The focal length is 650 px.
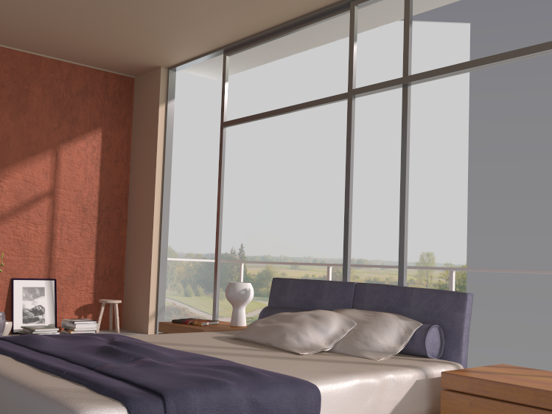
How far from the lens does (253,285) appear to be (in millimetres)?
23737

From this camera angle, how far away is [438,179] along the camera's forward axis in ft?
79.6

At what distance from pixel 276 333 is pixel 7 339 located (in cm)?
151

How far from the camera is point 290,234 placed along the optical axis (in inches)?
943

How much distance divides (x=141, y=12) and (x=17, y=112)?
1.95 meters

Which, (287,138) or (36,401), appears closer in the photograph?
(36,401)

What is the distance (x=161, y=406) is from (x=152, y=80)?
17.9 ft

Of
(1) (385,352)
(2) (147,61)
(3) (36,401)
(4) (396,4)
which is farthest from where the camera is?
(2) (147,61)

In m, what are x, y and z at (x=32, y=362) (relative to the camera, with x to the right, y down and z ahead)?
(-1.08, 0.69, 2.86)

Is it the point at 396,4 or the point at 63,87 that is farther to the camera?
the point at 63,87

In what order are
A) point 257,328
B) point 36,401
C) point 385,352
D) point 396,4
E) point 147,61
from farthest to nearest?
point 147,61, point 396,4, point 257,328, point 385,352, point 36,401

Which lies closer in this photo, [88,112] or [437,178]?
[88,112]

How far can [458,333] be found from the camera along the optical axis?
12.0ft

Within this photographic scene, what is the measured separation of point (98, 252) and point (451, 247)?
62.1 ft

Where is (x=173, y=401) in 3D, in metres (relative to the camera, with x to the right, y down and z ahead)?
(-0.36, 0.69, 2.28)

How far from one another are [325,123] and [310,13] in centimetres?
1897

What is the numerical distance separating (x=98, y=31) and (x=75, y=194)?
183cm

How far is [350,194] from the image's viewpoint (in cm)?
499

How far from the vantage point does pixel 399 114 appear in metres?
24.4

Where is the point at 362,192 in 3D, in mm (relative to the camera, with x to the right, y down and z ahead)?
(3169, -526, 24146)

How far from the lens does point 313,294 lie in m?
4.58

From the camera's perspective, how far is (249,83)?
2438cm

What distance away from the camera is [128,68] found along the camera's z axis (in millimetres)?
7232
